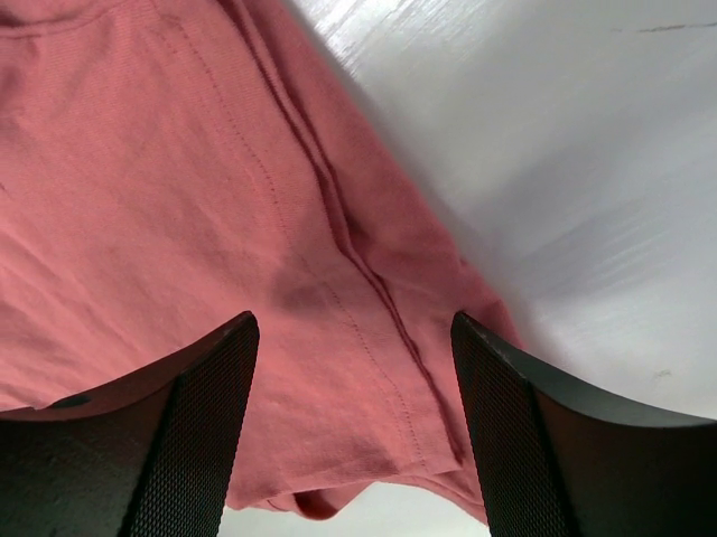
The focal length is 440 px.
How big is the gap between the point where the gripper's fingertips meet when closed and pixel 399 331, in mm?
19

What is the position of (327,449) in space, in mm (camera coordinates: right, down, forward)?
(-15, 84, 202)

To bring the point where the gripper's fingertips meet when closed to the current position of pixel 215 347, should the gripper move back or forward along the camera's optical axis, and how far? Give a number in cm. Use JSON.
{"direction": "back", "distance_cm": 4.1}

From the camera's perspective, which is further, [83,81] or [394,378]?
[394,378]

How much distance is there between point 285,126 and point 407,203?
0.134 feet

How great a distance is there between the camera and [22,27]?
128 millimetres

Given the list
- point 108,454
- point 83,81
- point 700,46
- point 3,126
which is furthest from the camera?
point 3,126

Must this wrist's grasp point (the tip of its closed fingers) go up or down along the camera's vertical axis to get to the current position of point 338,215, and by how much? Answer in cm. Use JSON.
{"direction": "up", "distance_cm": 3.4}

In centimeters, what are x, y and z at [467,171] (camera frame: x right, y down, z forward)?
(3.1, -2.8, 12.6)

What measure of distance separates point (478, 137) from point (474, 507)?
6.18 inches

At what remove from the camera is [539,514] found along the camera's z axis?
3.04 inches

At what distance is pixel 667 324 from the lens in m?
0.141

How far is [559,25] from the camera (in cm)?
10.0

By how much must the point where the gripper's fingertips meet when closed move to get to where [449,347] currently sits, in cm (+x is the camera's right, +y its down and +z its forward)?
(3.5, 1.0, 0.8)

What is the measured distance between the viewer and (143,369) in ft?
0.312

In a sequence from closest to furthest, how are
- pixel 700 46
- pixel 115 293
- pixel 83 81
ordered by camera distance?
1. pixel 700 46
2. pixel 83 81
3. pixel 115 293

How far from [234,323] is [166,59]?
7.7 cm

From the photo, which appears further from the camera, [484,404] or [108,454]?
[484,404]

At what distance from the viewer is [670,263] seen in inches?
5.06

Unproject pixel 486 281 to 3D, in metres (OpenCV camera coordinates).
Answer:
(0.042, 0.004, 0.147)

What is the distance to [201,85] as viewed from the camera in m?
0.124

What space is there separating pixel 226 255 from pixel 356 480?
0.119m

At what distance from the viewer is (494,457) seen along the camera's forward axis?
0.102 m

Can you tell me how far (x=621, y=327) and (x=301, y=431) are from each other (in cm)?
14.1

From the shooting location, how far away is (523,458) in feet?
0.277
